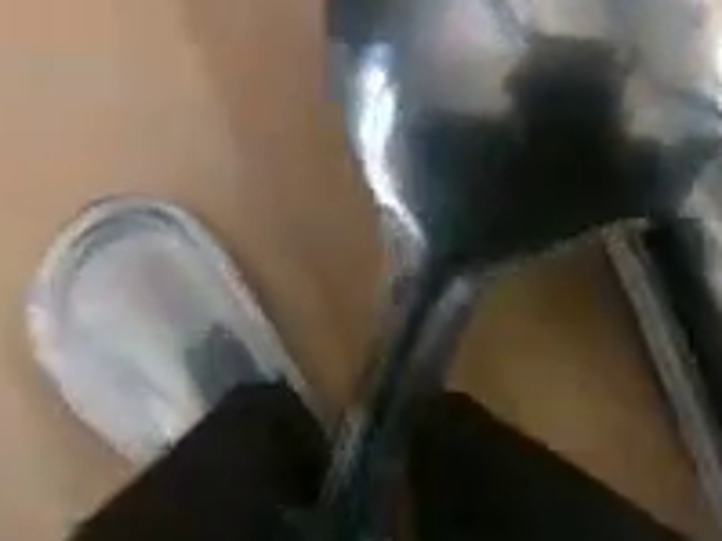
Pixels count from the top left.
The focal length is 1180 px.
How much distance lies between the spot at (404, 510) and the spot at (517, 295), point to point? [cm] 2.2 centimeters
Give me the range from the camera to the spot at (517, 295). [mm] 108 millimeters
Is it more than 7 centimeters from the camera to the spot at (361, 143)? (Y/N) Y
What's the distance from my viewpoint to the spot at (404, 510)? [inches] 4.2 inches
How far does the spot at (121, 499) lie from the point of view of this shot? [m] 0.078 meters
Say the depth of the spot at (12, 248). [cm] 11.8 centimeters
